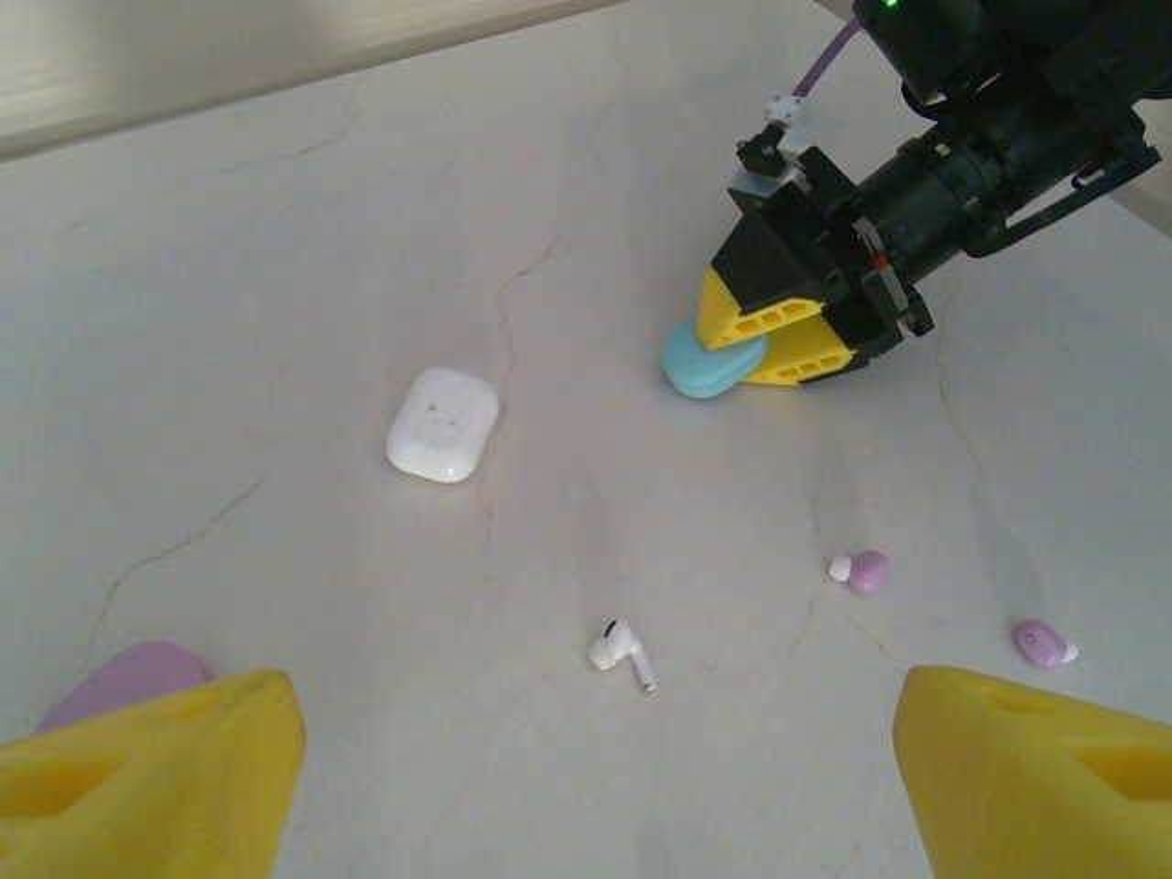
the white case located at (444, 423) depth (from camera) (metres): 0.338
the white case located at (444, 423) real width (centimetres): 4.3
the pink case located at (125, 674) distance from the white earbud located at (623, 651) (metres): 0.188
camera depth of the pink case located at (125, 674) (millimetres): 257
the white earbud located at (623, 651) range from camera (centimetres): 30.4
